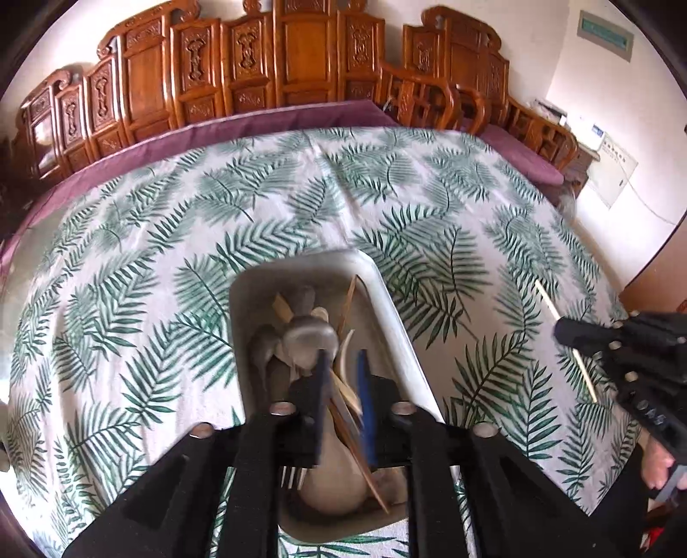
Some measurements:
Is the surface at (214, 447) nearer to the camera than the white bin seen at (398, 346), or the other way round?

surface at (214, 447)

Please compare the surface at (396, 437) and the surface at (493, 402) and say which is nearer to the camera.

surface at (396, 437)

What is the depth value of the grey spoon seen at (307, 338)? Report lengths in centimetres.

21.2

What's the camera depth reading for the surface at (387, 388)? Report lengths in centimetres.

9.1

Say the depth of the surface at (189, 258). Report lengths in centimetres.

27.3

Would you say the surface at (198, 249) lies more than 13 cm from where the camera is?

Yes

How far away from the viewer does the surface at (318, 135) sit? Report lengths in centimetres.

47.1

